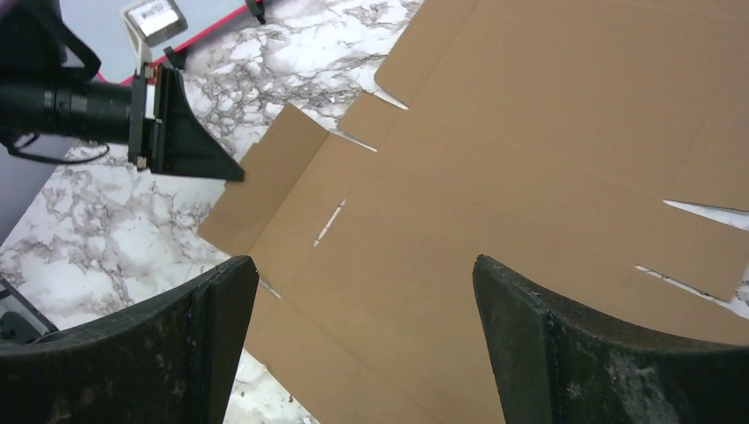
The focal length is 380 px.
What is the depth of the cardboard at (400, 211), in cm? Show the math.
Physical size ≈ 43.2 cm
Edge pixels: (212, 211), (685, 211)
Size in the image = 685 - 212 = 473 px
Depth = focal length × physical size / size in the image = 380 × 43.2 / 473 = 34.7 cm
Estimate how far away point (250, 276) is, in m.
0.141
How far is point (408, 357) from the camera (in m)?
0.322
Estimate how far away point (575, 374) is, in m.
0.072
